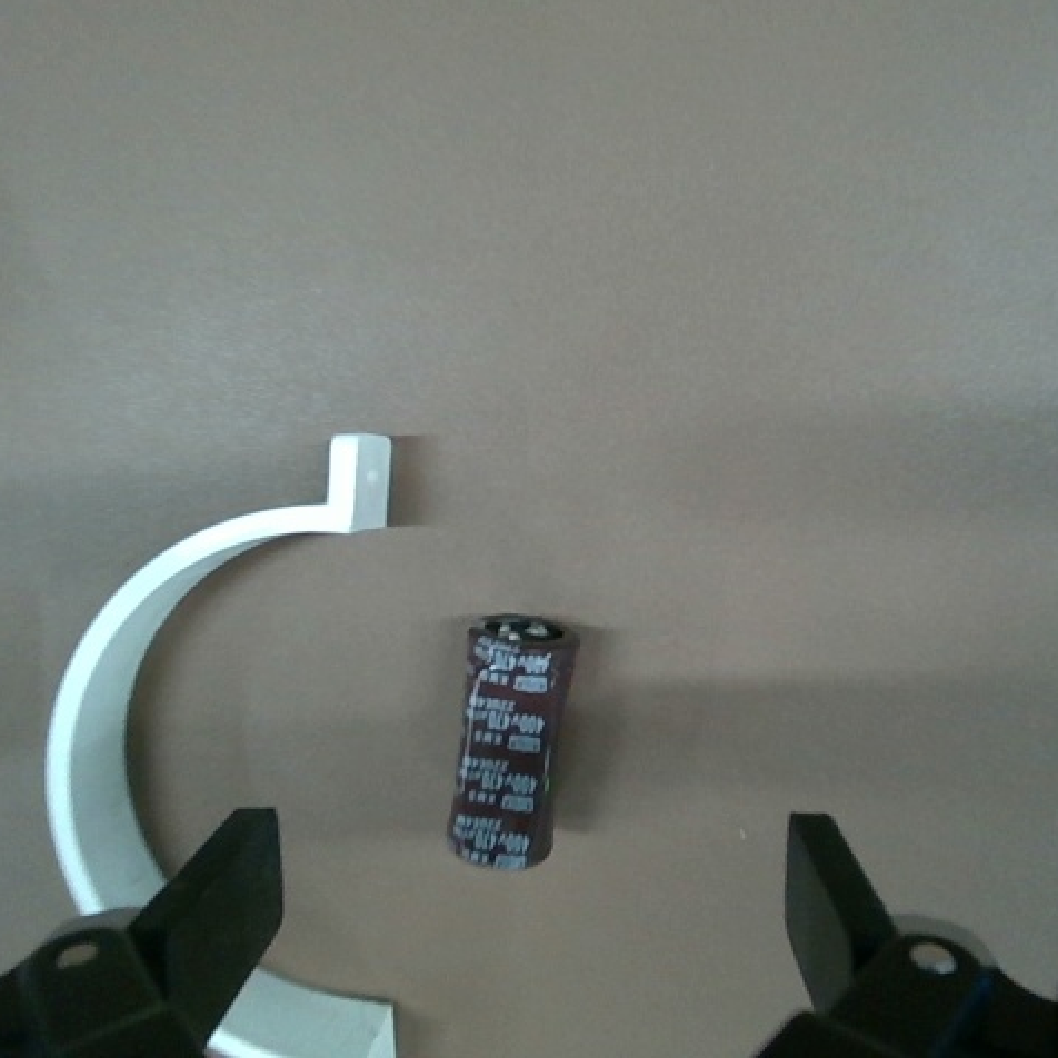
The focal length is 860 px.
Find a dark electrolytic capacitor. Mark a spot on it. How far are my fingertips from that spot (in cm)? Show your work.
Where the fingertips would meet: at (533, 859), depth ≈ 16.4 cm
Dark electrolytic capacitor: at (514, 741), depth ≈ 21.8 cm
Forward = object depth - fingertip depth = 21.8 - 16.4 = 5.4 cm
Right of the fingertips ≈ -0.8 cm
Down from the fingertips ≈ -1.0 cm
Distance = √(forward² + right² + down²) = √(5.4² + (-0.8)² + (-1.0)²) = 5.5 cm
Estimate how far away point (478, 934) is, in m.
0.256
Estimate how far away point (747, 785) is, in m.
0.242
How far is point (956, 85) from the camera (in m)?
0.212
